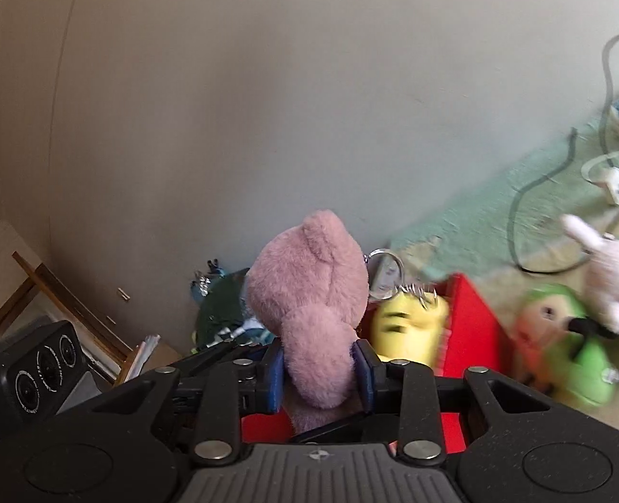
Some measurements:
between the yellow plush toy at (406,330) and the pink teddy bear at (311,307) which is further from camera
The yellow plush toy

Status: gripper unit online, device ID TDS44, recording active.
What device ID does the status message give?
The device ID is TDS44.

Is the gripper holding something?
Yes, it is.

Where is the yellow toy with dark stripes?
The yellow toy is in the red box.

How much farther from the camera is point (609,296) than point (366,372)?
10.6 cm

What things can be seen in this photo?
A black gripper, a pink plush toy, a yellow toy, a red box, a green toy, a white toy and some cables are in view.

